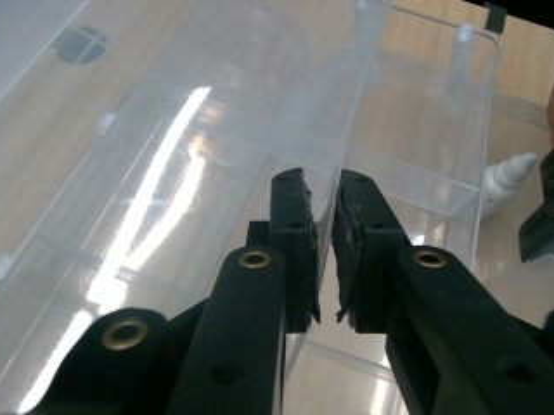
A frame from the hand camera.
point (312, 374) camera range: 0.264 meters
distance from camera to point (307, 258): 0.085 meters
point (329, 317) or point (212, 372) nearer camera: Point (212, 372)
